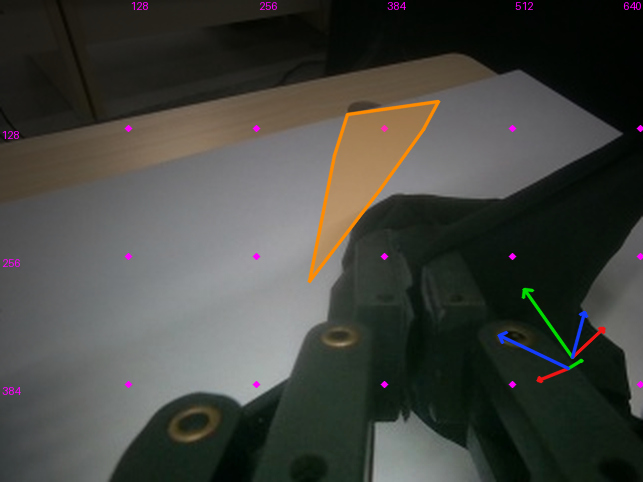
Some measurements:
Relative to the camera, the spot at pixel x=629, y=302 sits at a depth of 314 millimetres.
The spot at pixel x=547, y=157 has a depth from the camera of 430 millimetres.
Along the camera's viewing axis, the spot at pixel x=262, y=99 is 482 millimetres out.
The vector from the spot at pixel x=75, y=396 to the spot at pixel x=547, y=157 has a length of 442 millimetres.
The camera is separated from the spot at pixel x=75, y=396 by 234 millimetres.
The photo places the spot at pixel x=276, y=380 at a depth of 249 millimetres.
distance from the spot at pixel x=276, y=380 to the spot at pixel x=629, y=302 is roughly 272 millimetres
